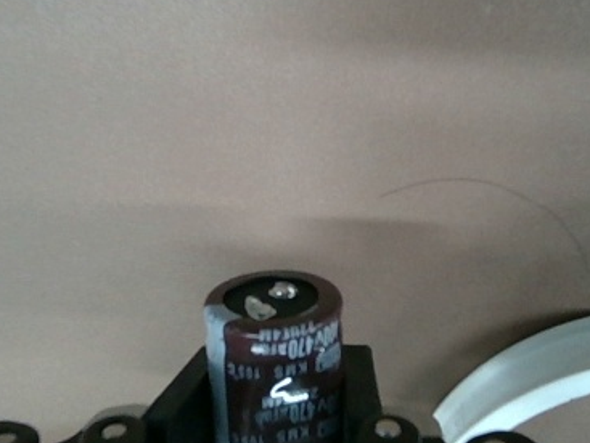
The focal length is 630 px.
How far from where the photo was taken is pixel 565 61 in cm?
16.1

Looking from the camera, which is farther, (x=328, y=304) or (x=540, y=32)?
(x=540, y=32)

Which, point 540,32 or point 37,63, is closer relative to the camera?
point 540,32

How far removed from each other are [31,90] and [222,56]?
0.061m

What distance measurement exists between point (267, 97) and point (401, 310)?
78 mm

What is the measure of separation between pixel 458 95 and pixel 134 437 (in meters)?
0.117

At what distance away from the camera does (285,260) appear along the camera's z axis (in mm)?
197

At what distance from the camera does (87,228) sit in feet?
0.666

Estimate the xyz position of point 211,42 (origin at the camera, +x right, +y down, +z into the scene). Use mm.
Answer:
(-24, -51, 173)

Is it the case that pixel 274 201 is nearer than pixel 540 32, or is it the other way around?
pixel 540 32

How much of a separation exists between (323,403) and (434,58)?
0.094 m

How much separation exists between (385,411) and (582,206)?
0.294 ft

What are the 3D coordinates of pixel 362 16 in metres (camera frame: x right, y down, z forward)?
(0.018, -0.056, 0.164)

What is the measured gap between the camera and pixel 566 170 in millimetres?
172

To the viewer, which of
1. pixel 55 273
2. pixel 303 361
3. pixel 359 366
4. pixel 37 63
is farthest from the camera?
pixel 55 273

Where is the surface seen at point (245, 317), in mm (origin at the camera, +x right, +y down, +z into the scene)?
(-10, 19, 129)

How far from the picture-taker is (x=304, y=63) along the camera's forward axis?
0.172 meters

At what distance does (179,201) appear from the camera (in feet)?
0.638

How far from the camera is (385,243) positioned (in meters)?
0.189

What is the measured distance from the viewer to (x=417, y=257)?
0.622 feet

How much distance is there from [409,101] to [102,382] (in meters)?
0.145

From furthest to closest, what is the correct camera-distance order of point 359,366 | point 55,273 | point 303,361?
1. point 55,273
2. point 359,366
3. point 303,361

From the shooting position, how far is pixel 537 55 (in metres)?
0.161
